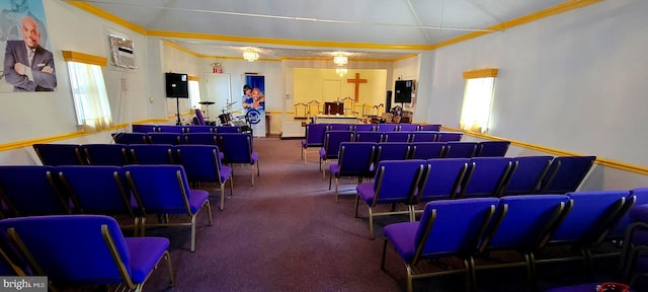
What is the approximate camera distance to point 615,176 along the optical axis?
317 cm

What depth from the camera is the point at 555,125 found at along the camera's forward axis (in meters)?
3.90

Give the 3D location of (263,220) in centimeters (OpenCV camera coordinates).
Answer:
(-74, 91, 329)

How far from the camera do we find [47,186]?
2229 millimetres

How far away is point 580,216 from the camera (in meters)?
1.91

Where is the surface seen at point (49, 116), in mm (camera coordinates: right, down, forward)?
(-3608, -392, 3516)

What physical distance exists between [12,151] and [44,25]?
164 centimetres

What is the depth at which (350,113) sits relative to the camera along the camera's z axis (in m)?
11.8

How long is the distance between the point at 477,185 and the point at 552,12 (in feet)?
10.3

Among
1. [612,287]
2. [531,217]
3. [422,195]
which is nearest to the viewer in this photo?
[612,287]

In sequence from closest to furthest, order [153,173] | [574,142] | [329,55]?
[153,173] < [574,142] < [329,55]

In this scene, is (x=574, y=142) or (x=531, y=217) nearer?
(x=531, y=217)

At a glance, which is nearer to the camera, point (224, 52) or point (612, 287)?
point (612, 287)

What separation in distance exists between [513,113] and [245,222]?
186 inches

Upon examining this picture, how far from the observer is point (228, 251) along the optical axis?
262 centimetres

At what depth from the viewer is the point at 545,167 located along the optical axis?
2.88m

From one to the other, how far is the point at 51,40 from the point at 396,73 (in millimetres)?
8682

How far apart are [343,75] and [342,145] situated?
8.66 m

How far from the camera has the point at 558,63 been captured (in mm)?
3859

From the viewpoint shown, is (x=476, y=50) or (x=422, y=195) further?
(x=476, y=50)

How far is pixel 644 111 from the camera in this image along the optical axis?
2.89m

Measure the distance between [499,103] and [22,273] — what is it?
6206mm

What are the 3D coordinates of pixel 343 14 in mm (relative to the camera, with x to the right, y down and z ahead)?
(461, -3059, 6250)
